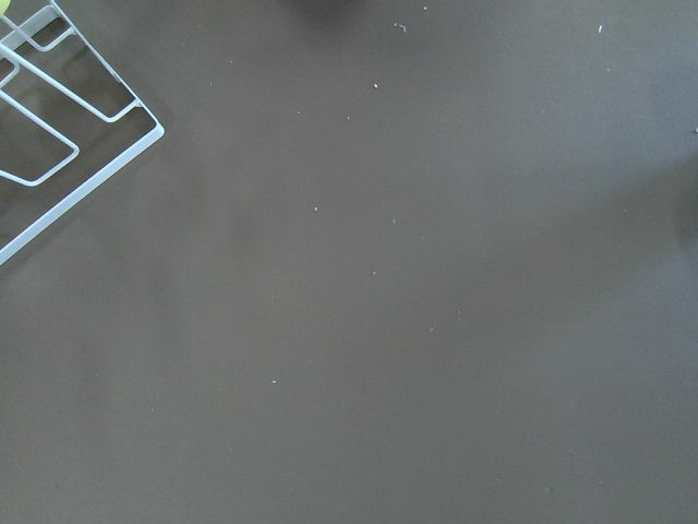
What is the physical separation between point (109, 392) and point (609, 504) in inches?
14.54

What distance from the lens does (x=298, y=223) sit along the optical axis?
0.381 meters

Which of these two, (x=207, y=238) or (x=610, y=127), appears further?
(x=610, y=127)

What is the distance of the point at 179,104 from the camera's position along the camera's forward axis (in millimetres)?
387

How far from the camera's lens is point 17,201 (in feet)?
1.211

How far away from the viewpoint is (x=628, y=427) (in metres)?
0.378

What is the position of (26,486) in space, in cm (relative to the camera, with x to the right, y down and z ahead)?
(-22.2, 15.2, 34.6)

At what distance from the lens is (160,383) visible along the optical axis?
0.360 m

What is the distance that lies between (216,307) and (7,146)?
7.72 inches

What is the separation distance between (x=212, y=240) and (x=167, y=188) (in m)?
0.052

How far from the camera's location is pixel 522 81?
0.407 metres

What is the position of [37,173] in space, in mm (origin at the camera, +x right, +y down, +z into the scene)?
(-229, -68, 372)

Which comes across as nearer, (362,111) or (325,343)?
(325,343)

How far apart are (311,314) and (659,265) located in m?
0.273

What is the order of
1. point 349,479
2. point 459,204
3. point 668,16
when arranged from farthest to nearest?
point 668,16
point 459,204
point 349,479

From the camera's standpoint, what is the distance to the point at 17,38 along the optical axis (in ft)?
1.236

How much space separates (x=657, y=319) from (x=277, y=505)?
0.316m

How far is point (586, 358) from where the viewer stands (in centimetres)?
38.2

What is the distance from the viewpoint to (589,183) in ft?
1.311

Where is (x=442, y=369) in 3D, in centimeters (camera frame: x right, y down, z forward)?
(6.8, 7.7, 37.4)

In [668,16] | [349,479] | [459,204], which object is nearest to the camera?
[349,479]

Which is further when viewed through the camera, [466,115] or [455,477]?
[466,115]

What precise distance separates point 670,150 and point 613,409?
212 mm
